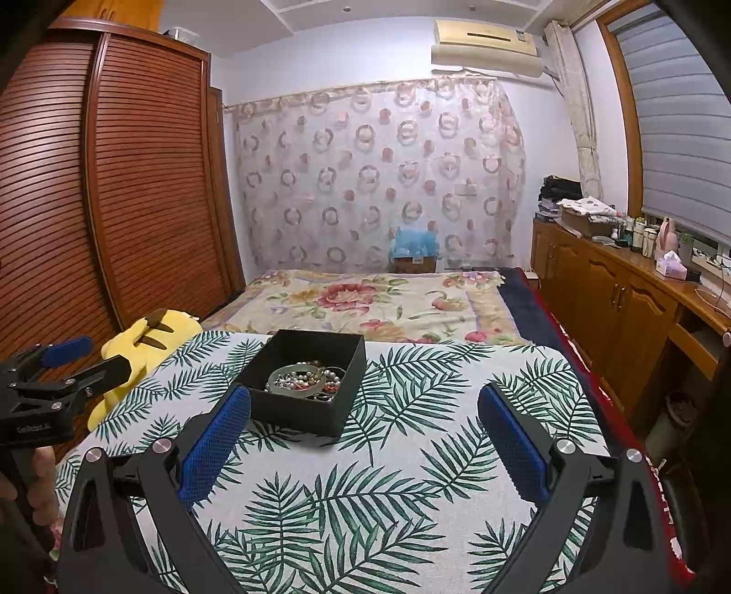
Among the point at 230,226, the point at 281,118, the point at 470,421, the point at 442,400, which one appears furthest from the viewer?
the point at 230,226

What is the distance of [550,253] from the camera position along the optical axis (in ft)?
5.463

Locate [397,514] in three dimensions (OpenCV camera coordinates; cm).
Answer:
(2.9, 17.8, 19.5)

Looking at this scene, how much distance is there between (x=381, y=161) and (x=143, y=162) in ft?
5.355

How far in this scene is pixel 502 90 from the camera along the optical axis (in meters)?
1.467

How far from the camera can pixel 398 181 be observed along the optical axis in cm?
196.5

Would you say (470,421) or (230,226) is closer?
(470,421)

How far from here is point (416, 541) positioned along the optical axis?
168 millimetres

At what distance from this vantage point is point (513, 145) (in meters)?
1.656

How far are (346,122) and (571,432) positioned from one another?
2.230m

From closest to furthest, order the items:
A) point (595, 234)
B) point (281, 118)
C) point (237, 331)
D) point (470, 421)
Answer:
1. point (470, 421)
2. point (237, 331)
3. point (595, 234)
4. point (281, 118)

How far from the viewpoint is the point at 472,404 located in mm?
303

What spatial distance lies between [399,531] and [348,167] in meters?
2.181

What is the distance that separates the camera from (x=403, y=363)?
0.389m

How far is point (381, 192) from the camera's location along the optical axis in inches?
79.23

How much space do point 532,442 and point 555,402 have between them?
0.948 feet

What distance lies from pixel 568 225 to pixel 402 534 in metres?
1.926

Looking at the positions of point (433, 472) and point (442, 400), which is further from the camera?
point (442, 400)

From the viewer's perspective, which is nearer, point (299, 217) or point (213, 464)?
point (213, 464)

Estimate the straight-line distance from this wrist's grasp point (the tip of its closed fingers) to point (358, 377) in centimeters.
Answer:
22.3

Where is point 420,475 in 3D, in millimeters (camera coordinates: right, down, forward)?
(53, 159, 230)

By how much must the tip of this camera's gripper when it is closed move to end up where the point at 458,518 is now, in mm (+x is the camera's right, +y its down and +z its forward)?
(80, 143, 52)

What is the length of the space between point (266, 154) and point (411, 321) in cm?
185.7

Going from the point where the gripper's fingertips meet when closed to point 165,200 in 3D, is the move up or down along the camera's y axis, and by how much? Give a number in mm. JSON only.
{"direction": "up", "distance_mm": 490}

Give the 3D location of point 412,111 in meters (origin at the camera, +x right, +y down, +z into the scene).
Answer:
(0.362, -1.465, 1.700)

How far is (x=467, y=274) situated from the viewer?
142.7cm

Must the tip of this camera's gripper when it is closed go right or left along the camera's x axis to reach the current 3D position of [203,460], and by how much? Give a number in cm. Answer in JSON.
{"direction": "left", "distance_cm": 5.2}
